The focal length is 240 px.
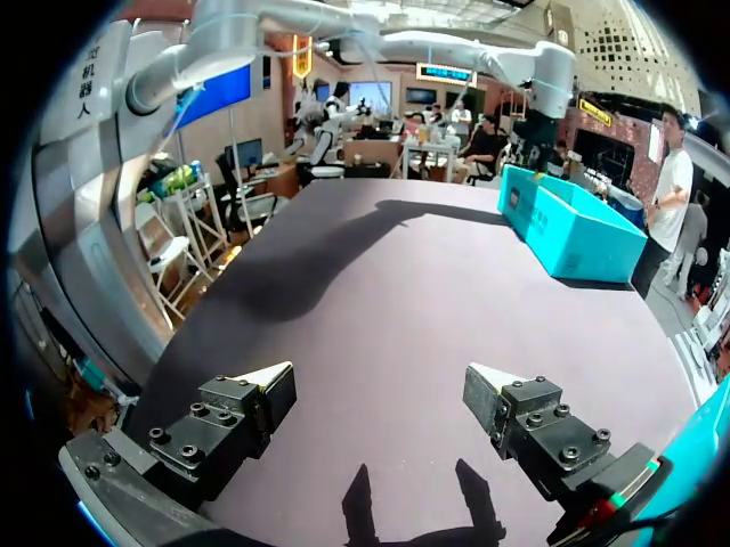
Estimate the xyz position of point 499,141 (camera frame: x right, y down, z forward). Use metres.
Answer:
(1.578, -1.855, 2.545)

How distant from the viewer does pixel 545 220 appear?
0.403 m

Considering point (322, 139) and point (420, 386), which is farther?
point (322, 139)

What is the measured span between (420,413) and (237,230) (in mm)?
1715

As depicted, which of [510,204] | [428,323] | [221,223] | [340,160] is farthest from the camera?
[340,160]

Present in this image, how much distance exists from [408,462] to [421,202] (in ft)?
2.101

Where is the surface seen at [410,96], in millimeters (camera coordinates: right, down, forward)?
(778, -4930, 5017)

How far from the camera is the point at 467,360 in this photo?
26.0cm

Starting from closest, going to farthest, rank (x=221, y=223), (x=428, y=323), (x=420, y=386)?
1. (x=420, y=386)
2. (x=428, y=323)
3. (x=221, y=223)

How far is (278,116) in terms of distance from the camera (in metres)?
3.679

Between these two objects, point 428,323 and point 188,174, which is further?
point 188,174

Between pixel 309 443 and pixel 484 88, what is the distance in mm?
7239

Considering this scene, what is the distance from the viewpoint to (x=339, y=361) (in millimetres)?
260

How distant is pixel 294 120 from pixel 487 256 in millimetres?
4566

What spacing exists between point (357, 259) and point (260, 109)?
4502 mm

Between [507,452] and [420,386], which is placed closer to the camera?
[507,452]

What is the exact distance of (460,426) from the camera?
0.197 metres

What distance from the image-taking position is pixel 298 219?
0.566 metres

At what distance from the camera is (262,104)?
3.069 m

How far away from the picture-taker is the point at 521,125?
0.430 metres

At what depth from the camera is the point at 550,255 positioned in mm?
392

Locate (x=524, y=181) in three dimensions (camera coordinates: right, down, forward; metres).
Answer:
(0.352, -0.243, 0.480)

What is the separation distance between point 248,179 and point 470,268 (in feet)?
8.932
